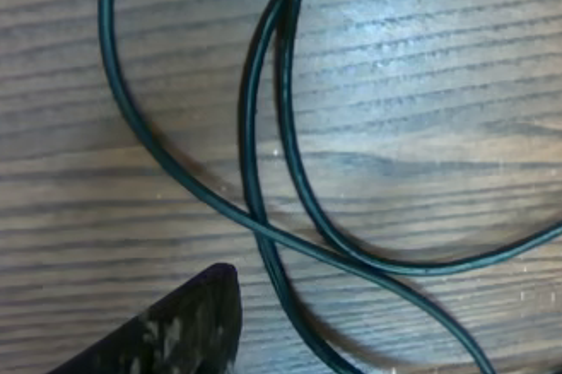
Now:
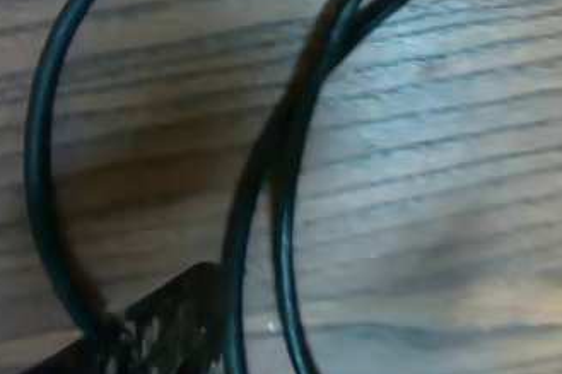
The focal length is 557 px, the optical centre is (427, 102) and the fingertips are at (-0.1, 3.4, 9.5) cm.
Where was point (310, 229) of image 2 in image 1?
[303, 80]
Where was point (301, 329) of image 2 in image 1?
[298, 155]
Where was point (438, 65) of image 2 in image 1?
out of view
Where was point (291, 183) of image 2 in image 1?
[289, 44]
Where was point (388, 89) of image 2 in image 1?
out of view
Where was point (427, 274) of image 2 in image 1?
[393, 119]
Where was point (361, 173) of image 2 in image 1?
[341, 40]
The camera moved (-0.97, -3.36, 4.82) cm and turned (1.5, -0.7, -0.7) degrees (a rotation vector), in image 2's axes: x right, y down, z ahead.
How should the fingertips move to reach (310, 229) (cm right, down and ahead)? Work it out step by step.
In image 1: (303, 80)
Lens distortion: small
Corrected for the turn = (303, 80) rotated by (-1.5, 0.7, 0.7) degrees = (310, 93)
Shift in y = 93 - 229 = -136 px
Pixels from centre = 93 - 102 = -9 px
Depth = (focal length * move down - pixels from centre * move ahead) / shift = (557 * (-3.36) - (-9) * 4.82) / (-136) = (-1871.52 - (-43.38)) / (-136) = -1828.14 / (-136) = 13.4 cm
Right of the camera = (x - centre x) * depth / focal length = (310 - 427) * 13.4 / 557 = -2.8 cm
Down from the camera = (y - centre y) * depth / focal length = (229 - 102) * 13.4 / 557 = 3.1 cm
From the fingertips = (right, down, depth) - fingertips = (-2.8, 3.1, 13.4) - (-0.1, 3.4, 9.5) = (-2.7, -0.3, 3.9) cm
Between the fingers? no
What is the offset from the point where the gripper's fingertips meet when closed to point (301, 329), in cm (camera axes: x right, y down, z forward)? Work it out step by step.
In image 1: (298, 155)
Lens distortion: small
Corrected for the turn = (298, 155) rotated by (-1.5, 0.7, 0.7) degrees = (304, 168)
Shift in y = 168 - 329 = -161 px
Pixels from centre = 168 - 102 = 66 px
Depth = (focal length * move down - pixels from centre * move ahead) / shift = (557 * (-3.36) - 66 * 4.82) / (-161) = (-1871.52 - 318.12) / (-161) = -2189.64 / (-161) = 13.6 cm
Right of the camera = (x - centre x) * depth / focal length = (301 - 427) * 13.6 / 557 = -3.1 cm
Down from the camera = (y - centre y) * depth / focal length = (329 - 102) * 13.6 / 557 = 5.5 cm
From the fingertips = (right, down, depth) - fingertips = (-3.1, 5.5, 13.6) - (-0.1, 3.4, 9.5) = (-3.0, 2.1, 4.1) cm
Between the fingers? no
